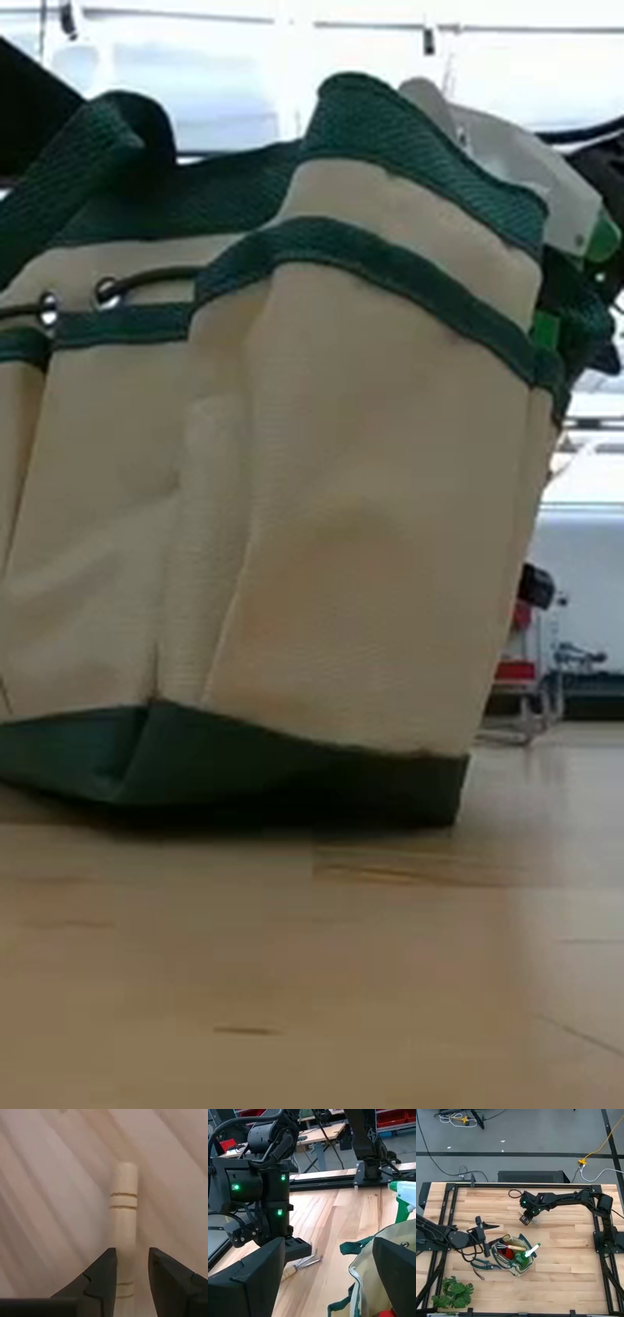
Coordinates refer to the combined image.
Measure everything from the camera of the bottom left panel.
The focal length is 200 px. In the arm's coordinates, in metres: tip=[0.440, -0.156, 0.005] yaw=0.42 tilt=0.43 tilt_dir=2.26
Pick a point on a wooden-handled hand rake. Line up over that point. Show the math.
Wooden-handled hand rake: at (123, 1207)
Where the gripper would land: (133, 1256)
Error right in the image ~ -0.005 m
Error up in the image ~ 0.026 m
Image right, in the arm's axes = (cos(yaw), sin(yaw)) = (cos(0.42), sin(0.42)) = (0.913, 0.408)
Image up, in the arm's axes = (-sin(yaw), cos(yaw)) = (-0.408, 0.913)
Move = error right * image right + error up * image up = -0.005 * (0.913, 0.408) + 0.026 * (-0.408, 0.913) = (-0.015, 0.022) m
Goal = tip + move = (0.440, -0.156) + (-0.015, 0.022) = (0.425, -0.134) m
Length of the move = sqrt((-0.015)**2 + 0.022**2) = 0.027 m
Already lined up (within 0.02 m)? 0.027 >= 0.02, so no
